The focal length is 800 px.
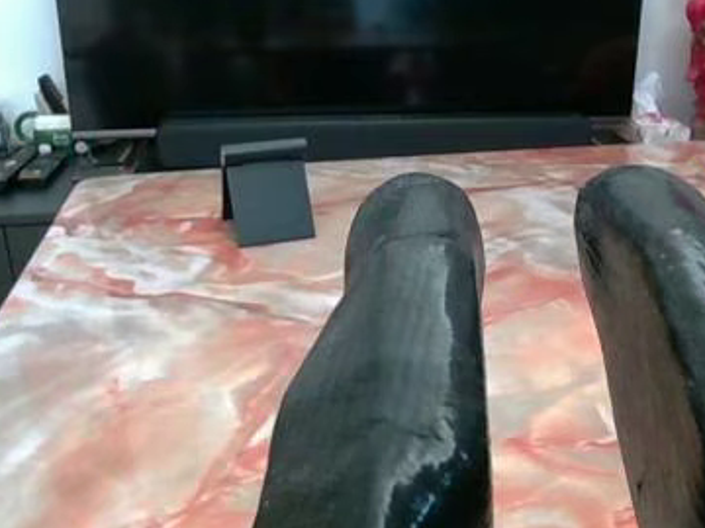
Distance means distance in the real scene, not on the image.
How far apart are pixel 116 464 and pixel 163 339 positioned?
0.13 meters

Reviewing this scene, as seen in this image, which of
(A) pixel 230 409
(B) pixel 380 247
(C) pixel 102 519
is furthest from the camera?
(A) pixel 230 409

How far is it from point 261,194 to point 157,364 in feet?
0.70

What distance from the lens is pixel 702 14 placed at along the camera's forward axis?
143.3cm

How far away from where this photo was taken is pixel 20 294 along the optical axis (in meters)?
0.58

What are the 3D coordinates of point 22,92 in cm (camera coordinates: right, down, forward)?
(-64.0, -33.5, 153.9)

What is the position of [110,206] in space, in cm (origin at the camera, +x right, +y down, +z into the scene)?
(-23.0, -5.7, 76.0)

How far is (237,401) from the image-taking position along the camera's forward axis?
0.44m

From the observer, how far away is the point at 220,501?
36.1 cm

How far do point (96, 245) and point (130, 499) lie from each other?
1.113 ft

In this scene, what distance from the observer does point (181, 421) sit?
42.1cm

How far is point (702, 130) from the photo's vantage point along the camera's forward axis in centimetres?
153.1

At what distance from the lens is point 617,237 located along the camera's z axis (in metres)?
0.08

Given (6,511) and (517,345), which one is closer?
(6,511)

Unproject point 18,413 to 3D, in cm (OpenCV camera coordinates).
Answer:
(-17.7, 7.9, 43.4)

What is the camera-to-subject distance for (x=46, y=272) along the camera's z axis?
0.61m

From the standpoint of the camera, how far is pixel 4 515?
14.23 inches

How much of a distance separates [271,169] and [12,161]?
0.94m

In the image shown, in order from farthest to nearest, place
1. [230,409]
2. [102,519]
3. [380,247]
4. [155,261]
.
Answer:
[155,261]
[230,409]
[102,519]
[380,247]

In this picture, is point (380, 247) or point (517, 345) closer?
point (380, 247)

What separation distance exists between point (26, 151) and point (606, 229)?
154.5 centimetres

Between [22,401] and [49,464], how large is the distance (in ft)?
0.22

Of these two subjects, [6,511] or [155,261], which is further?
[155,261]
